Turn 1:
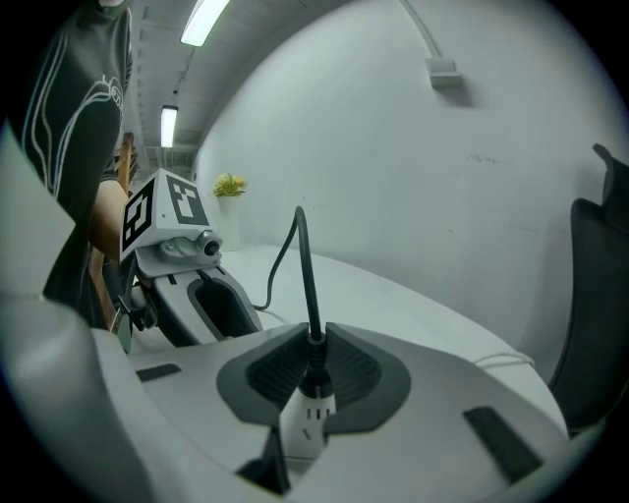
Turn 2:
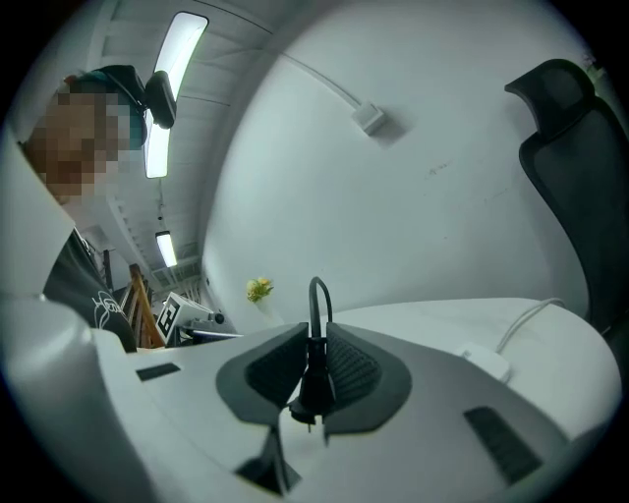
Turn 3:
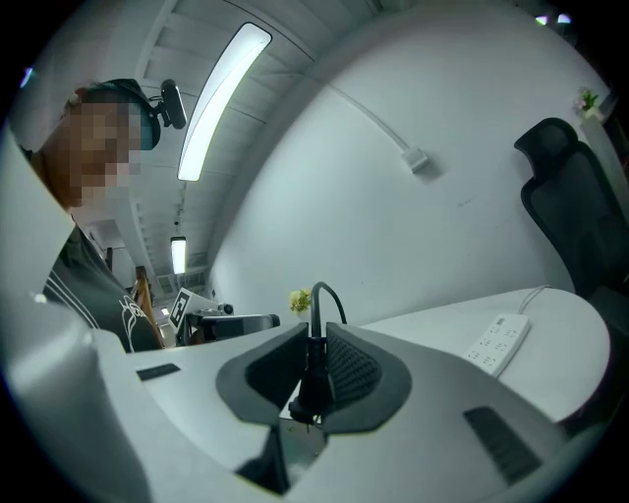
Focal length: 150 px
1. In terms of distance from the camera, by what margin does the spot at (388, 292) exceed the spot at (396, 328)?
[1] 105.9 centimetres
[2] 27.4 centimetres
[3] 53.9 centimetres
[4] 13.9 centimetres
[4] 13.9 centimetres
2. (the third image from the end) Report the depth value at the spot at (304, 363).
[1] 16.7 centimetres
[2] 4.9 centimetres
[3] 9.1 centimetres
[3] 9.1 centimetres
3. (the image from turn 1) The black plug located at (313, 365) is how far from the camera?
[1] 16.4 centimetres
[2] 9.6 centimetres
[2] 9.6 centimetres
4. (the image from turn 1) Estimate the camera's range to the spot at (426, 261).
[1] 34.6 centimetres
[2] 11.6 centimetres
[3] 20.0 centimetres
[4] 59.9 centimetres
[1] 34.6 centimetres
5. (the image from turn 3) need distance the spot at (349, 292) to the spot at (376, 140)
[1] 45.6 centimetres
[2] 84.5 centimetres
[2] 84.5 centimetres
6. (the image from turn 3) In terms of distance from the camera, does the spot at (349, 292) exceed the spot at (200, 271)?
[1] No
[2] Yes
[1] No
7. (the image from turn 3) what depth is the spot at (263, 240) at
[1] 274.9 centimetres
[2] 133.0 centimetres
[2] 133.0 centimetres
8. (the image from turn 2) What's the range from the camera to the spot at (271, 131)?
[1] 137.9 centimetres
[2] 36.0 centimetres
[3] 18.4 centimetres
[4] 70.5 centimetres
[4] 70.5 centimetres
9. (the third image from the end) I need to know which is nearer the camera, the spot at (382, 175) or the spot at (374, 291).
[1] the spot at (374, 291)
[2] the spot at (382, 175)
[1] the spot at (374, 291)
